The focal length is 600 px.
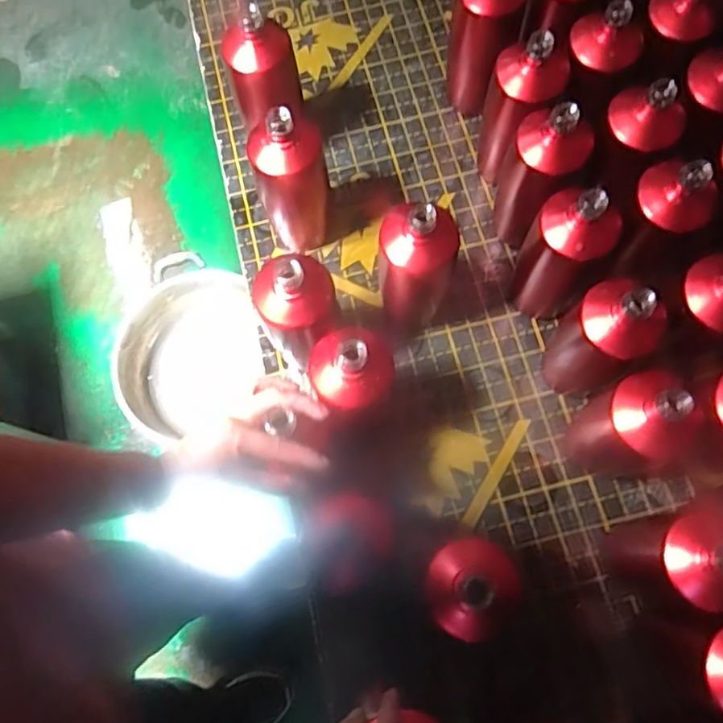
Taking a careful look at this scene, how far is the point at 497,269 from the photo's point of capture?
0.77 m

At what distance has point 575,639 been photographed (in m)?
0.64

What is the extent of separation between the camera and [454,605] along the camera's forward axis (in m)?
0.49

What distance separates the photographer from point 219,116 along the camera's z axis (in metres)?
0.85

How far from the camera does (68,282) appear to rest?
4.597ft

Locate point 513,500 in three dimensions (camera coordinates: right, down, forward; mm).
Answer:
(171, 156, 676)

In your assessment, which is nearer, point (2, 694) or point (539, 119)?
point (2, 694)

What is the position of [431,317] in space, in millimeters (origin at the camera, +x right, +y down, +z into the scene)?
(87, -54, 742)

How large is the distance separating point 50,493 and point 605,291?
1.637ft

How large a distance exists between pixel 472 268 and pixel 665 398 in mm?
315

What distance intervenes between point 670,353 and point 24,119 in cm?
154.1

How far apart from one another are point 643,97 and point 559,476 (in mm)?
409

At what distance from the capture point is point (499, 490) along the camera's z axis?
0.68m

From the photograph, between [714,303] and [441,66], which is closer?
[714,303]

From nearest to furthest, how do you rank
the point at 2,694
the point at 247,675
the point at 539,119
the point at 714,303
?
1. the point at 2,694
2. the point at 714,303
3. the point at 539,119
4. the point at 247,675

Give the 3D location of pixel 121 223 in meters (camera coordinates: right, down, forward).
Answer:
(-0.569, -0.328, 1.426)

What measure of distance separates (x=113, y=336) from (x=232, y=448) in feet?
3.29

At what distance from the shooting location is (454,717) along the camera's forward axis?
0.64 m

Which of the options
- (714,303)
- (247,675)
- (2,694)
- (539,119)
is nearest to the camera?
(2,694)

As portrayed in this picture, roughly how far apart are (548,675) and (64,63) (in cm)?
174.2

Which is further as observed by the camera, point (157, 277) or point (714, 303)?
point (157, 277)

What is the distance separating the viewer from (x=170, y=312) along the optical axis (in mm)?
1194

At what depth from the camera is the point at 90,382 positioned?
1.33 metres
